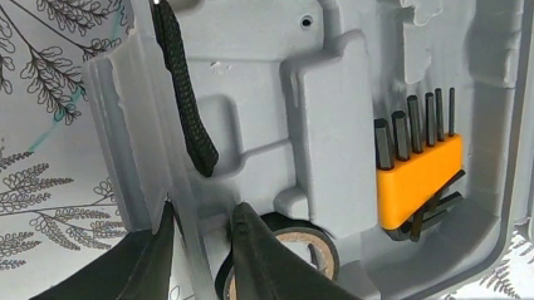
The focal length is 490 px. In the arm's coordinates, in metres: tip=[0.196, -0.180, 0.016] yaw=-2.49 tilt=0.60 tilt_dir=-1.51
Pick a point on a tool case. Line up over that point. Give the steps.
Tool case: pixel (317, 21)
Going straight down, the gripper lands at: (200, 211)
Error right in the image ≈ 0.032 m
Error up in the image ≈ 0.056 m
Image right, in the arm's axes = (cos(yaw), sin(yaw)) = (cos(-2.49), sin(-2.49)) = (-0.795, -0.606)
Image up, in the arm's axes = (-sin(yaw), cos(yaw)) = (0.606, -0.795)
Move = error right · image right + error up · image up = 0.032 · (-0.795, -0.606) + 0.056 · (0.606, -0.795) = (0.008, -0.064) m
New position = tip + move = (0.196, -0.180) + (0.008, -0.064) = (0.204, -0.244) m
Distance to move = √(0.008² + (-0.064)²) = 0.064 m
Already lined up (within 0.02 m)? 0.064 ≥ 0.02, so no
